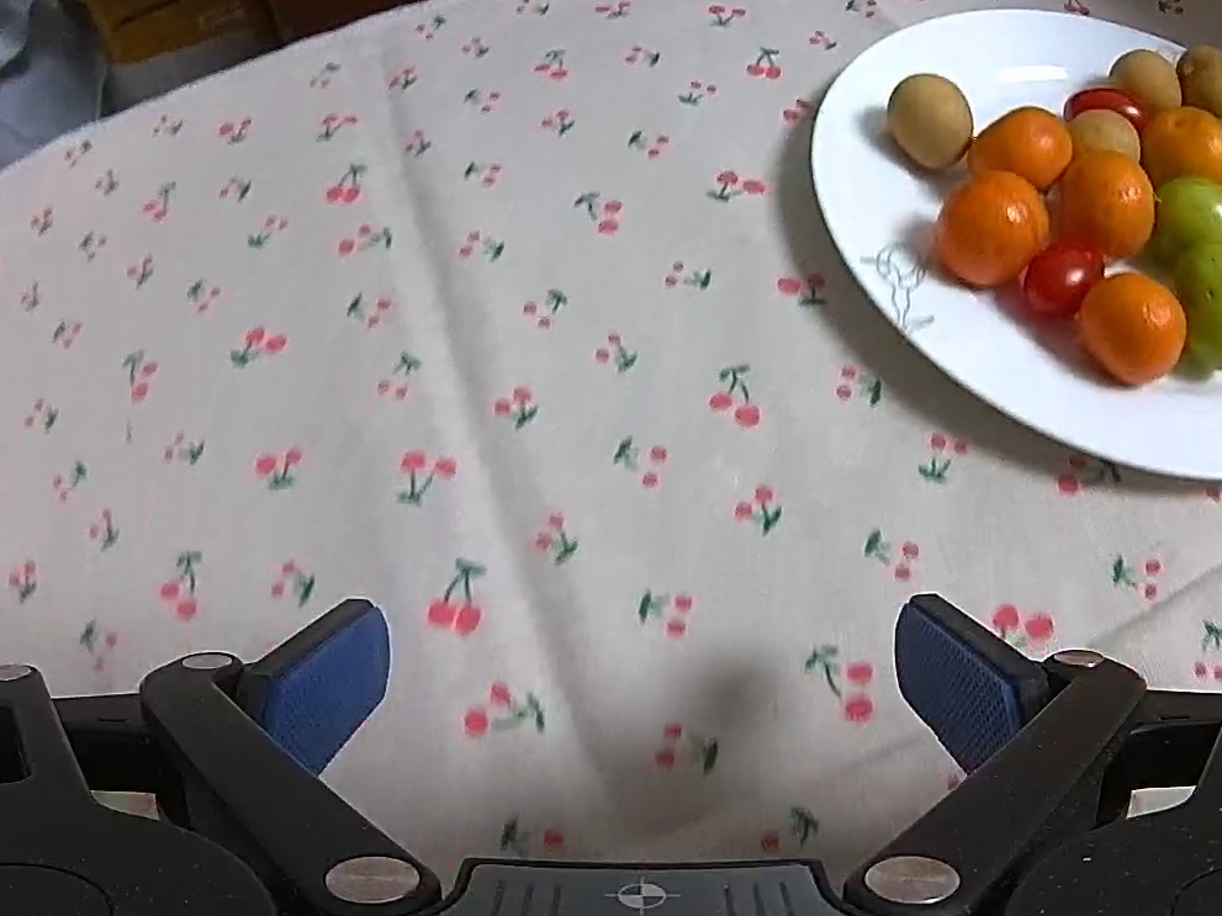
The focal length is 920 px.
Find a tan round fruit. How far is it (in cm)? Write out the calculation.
Pixel: (926, 107)
Opposite edges: (896, 85), (963, 152)
Apparent span = sqrt((963 - 896)^2 + (152 - 85)^2) = 95 px
Real span ≈ 2.9 cm
Depth = focal length * real span / apparent span = 920 * 2.9 / 95 = 28.1 cm
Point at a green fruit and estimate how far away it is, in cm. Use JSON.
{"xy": [1213, 286], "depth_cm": 21.2}
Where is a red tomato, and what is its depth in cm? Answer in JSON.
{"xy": [1057, 280], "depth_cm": 23.0}
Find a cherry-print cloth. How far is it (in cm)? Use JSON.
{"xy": [474, 313], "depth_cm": 26.1}
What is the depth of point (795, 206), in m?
0.278
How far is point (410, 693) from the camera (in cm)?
19.6
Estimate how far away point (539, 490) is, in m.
0.225
